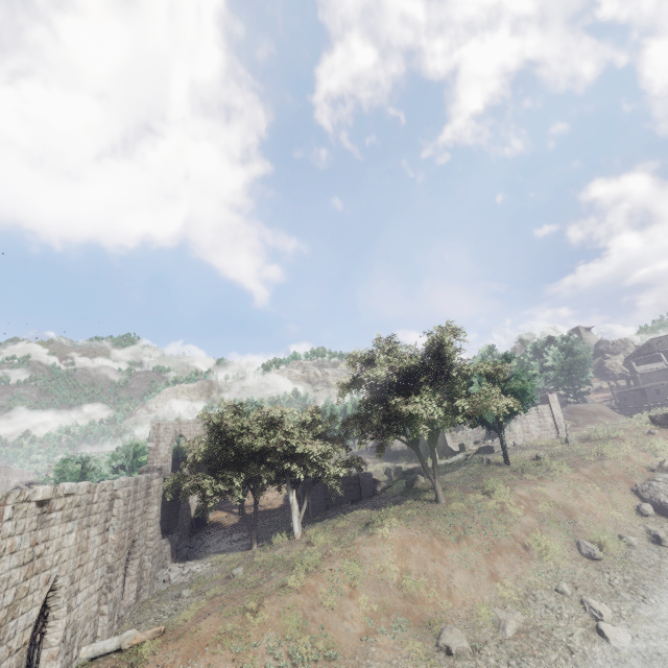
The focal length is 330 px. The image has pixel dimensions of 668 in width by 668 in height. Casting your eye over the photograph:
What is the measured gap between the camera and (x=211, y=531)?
3084 centimetres

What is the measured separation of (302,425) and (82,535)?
44.4 ft

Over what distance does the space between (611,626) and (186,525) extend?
2913 centimetres

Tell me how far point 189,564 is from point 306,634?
1297 cm

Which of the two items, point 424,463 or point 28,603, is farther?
point 424,463

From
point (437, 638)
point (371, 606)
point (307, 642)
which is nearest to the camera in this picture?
point (307, 642)

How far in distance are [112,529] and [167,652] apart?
559 cm

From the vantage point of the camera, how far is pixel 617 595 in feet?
50.3

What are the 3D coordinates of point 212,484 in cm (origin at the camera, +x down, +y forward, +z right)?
(1000, 2216, -807)

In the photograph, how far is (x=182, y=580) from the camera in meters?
20.1

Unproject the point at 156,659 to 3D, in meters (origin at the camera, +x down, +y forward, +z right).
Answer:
(11.35, 11.66, -6.21)

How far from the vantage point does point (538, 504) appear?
2108cm

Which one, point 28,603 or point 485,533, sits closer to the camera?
point 28,603

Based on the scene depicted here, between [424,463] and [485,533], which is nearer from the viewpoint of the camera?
[485,533]

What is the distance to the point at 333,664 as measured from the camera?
38.8 ft

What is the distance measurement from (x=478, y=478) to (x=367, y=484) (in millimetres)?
9988

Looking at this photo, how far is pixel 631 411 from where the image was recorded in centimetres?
4653

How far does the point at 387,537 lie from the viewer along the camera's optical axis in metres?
18.0

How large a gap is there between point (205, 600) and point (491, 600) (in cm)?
1308

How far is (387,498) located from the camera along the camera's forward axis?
26.6 m

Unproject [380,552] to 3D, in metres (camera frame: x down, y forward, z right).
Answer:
(11.27, 17.22, 2.39)

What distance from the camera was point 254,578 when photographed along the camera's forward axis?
16.3 meters

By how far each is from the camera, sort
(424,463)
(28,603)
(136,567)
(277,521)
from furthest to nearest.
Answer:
1. (277,521)
2. (424,463)
3. (136,567)
4. (28,603)
